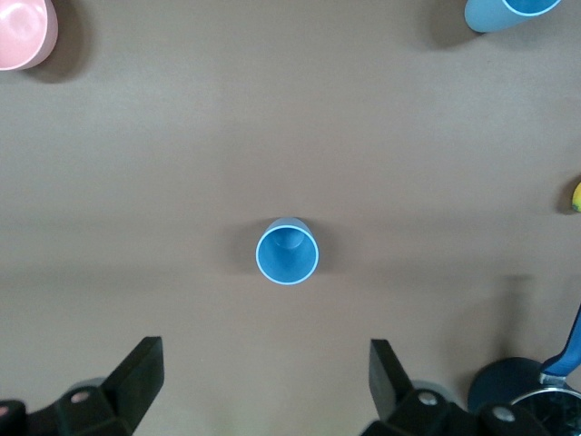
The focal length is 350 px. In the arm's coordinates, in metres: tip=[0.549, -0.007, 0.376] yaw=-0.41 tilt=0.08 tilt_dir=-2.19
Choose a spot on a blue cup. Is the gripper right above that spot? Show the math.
Blue cup: pixel (287, 250)
Where the gripper would land: (287, 210)
Offset right in the picture ~ -0.001 m
Offset up in the picture ~ -0.059 m
Picture right, in the arm's axes = (cos(yaw), sin(yaw)) = (cos(-0.41), sin(-0.41)) = (0.917, -0.399)
Picture up, in the arm's axes = (-sin(yaw), cos(yaw)) = (0.399, 0.917)
Move = offset right * picture right + offset up * picture up = -0.001 * (0.917, -0.399) + (-0.059) * (0.399, 0.917) = (-0.024, -0.054) m
Target = tip + move = (0.549, -0.007) + (-0.024, -0.054) = (0.525, -0.061) m
Length of the move = sqrt((-0.024)**2 + (-0.054)**2) = 0.059 m
Lined up (within 0.02 m)? 0.059 >= 0.02, so no
